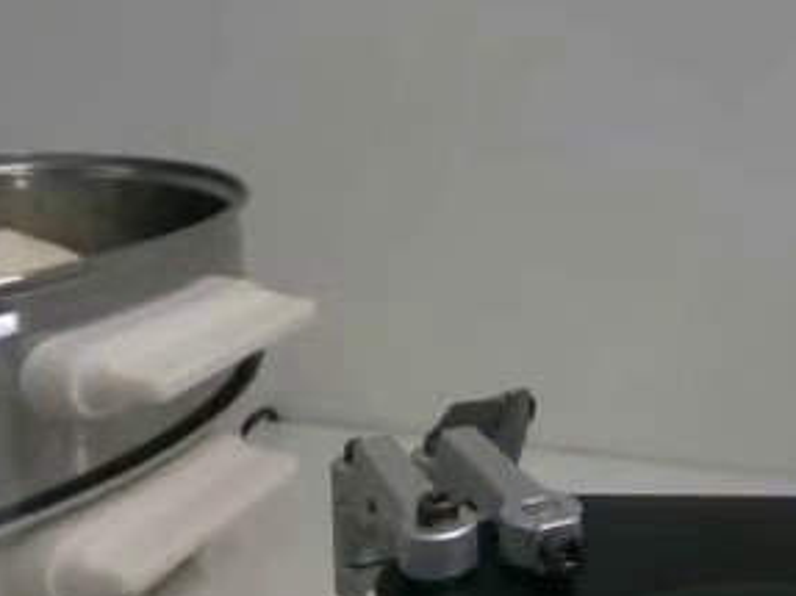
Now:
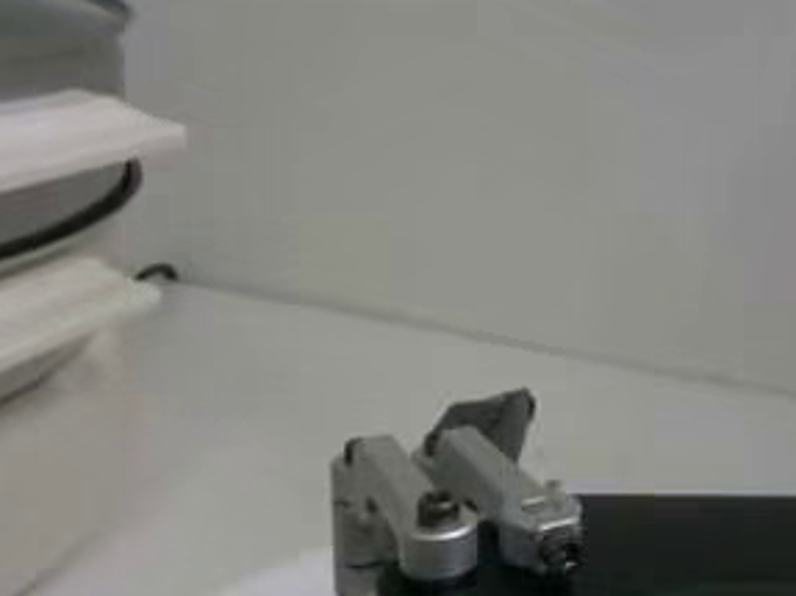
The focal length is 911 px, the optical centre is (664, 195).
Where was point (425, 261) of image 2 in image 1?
[519, 381]
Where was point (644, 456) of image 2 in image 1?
hidden
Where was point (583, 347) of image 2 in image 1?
[684, 454]
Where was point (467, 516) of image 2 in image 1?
on the gripper
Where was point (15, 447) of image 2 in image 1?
out of view
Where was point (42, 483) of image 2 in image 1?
out of view
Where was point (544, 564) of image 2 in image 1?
on the gripper
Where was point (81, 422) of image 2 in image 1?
out of view
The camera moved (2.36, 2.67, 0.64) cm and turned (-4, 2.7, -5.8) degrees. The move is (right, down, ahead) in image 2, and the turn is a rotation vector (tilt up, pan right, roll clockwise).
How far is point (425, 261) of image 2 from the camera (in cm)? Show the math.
In image 1: (519, 381)
Lens distortion: small
With the camera's turn undone = (519, 381) rotated by (4, -2.7, 5.8) degrees = (462, 299)
Disparity in y = 299 - 261 = 38 px
Pixels from centre = 299 - 195 = 104 px
Depth = (focal length × move down - pixels from centre × move ahead) / disparity = (911 × 2.67 - 104 × 0.64) / 38 = (2432.37 - 66.56) / 38 = 2365.81 / 38 = 62.3 cm
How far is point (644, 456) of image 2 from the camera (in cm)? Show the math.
In image 1: hidden, so can't triangulate
Depth ≈ 51.4 cm
